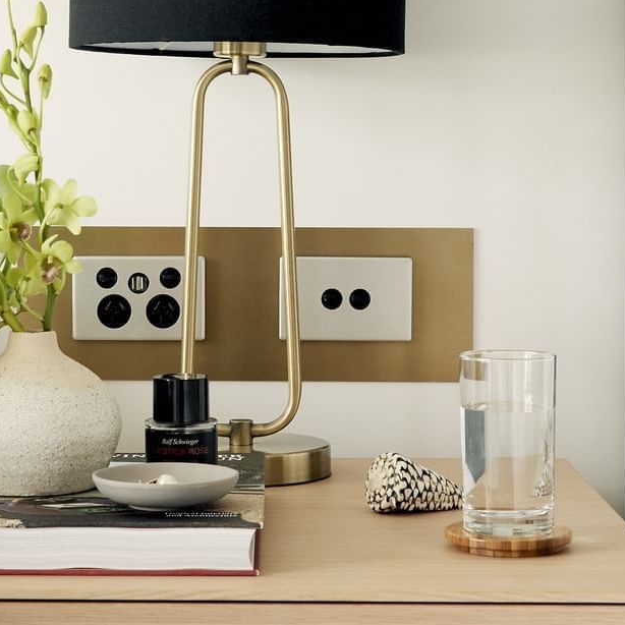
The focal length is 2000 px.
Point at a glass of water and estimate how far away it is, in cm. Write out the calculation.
Location: (508, 441)
Endpoints: (506, 350), (509, 537)
Size in pixels = √((509 - 506)² + (537 - 350)²) = 187 px
Actual size ≈ 13.8 cm
Depth = focal length × actual size / size in pixels = 2000 × 13.8 / 187 = 147.6 cm
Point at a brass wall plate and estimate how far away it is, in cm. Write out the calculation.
Location: (253, 303)
Endpoints: (58, 307), (471, 303)
Size in pixels = √((471 - 58)² + (307 - 303)²) = 413 px
Actual size ≈ 38.5 cm
Depth = focal length × actual size / size in pixels = 2000 × 38.5 / 413 = 186.4 cm
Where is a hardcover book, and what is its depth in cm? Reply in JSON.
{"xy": [65, 530], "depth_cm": 140.0}
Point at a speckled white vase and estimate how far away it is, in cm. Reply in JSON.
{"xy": [30, 421], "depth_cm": 152.0}
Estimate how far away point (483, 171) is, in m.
1.865
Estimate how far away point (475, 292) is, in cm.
186.7
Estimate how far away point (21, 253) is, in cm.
157.3
